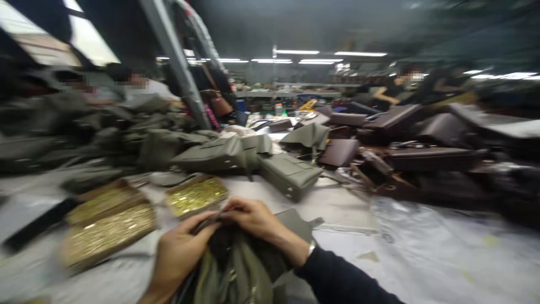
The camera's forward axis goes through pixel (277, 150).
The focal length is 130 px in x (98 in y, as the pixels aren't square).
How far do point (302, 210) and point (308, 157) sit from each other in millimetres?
379

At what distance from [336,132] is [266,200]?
641 mm

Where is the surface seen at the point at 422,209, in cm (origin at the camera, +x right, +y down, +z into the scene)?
(45.3, 24.6, 41.2)

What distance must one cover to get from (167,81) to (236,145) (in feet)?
1.98

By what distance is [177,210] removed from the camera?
16.54 inches

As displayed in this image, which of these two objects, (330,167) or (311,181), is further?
(330,167)

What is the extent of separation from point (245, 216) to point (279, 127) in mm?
889

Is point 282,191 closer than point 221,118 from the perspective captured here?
Yes

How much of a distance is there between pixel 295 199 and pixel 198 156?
40.2 cm

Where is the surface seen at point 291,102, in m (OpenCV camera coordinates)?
(0.220, -1.070, 2.213)

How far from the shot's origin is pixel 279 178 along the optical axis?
0.45 m

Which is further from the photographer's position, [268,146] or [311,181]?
[268,146]

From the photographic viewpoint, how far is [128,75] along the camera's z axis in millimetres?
1434

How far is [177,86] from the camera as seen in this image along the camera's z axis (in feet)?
2.16

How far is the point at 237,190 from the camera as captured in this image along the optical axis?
0.51m

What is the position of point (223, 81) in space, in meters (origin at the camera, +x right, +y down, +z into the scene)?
(-0.313, -0.525, 0.757)

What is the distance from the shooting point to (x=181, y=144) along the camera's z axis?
0.59m

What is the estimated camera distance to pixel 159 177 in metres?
0.55

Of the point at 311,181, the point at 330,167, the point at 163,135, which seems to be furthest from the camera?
the point at 330,167

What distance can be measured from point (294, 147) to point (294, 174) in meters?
0.36

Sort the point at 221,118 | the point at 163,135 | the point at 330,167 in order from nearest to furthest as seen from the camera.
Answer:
the point at 163,135 → the point at 330,167 → the point at 221,118

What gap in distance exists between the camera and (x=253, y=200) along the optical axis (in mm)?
281

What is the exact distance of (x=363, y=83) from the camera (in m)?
2.13
